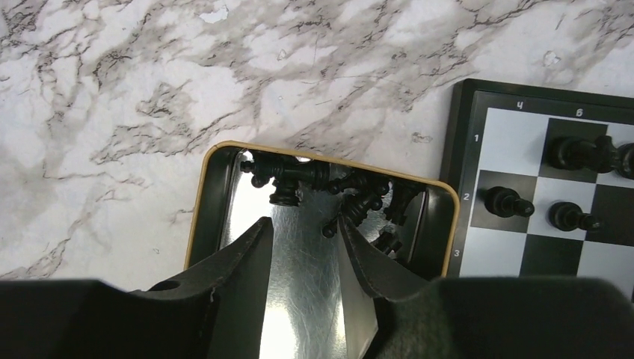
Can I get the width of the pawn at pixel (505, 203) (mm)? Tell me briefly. The real width of the pawn at pixel (505, 203) is roughly 15 millimeters.
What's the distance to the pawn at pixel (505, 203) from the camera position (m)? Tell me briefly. The pawn at pixel (505, 203) sits 0.166 meters from the camera.
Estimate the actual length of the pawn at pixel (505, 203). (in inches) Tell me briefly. The maximum extent of the pawn at pixel (505, 203) is roughly 0.9 inches.
